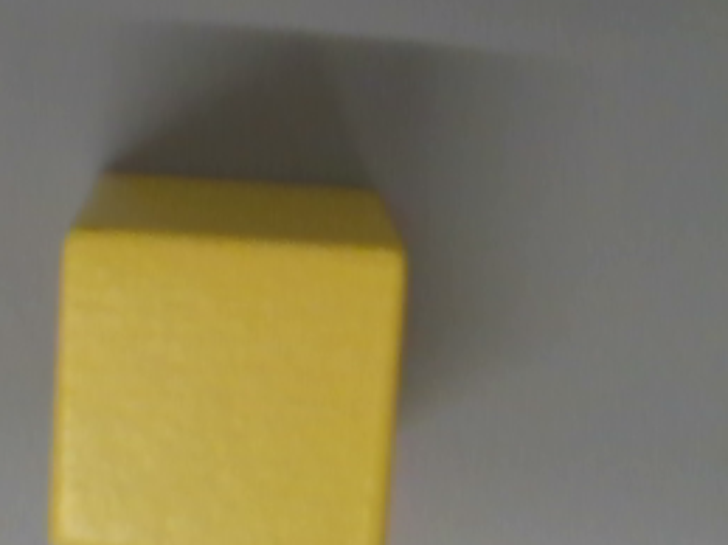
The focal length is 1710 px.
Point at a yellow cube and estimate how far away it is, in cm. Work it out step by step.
Pixel: (229, 310)
Edges: (60, 362), (394, 382)
Apparent size = sqrt((394 - 60)**2 + (382 - 362)**2) = 335 px
Actual size ~ 4.2 cm
Distance = focal length * actual size / apparent size = 1710 * 4.2 / 335 = 21.4 cm
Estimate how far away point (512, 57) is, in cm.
25.3
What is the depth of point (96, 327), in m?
0.216
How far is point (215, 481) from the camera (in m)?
0.220
